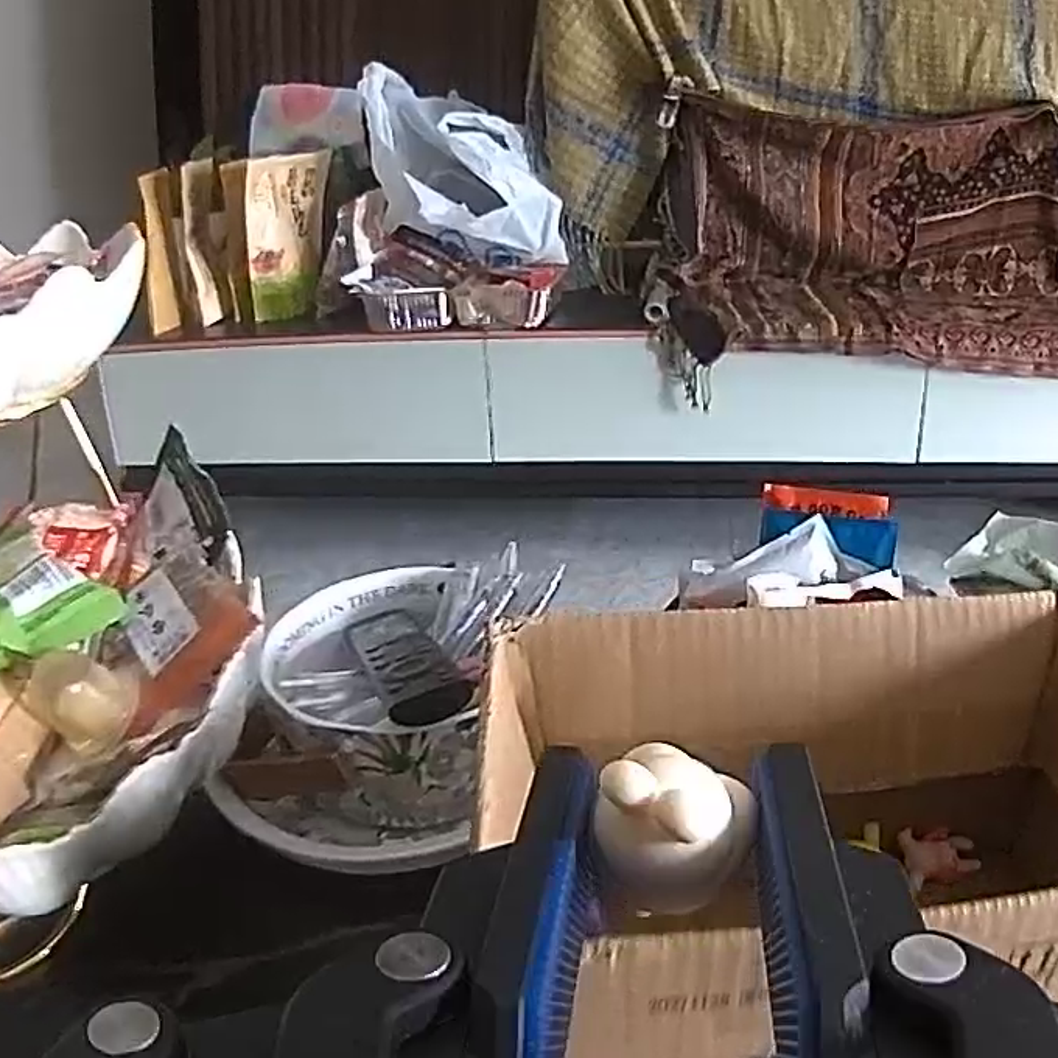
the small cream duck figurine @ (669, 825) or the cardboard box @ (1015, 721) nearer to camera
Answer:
the small cream duck figurine
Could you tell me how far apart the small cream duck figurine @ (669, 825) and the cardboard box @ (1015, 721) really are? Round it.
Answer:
12 inches
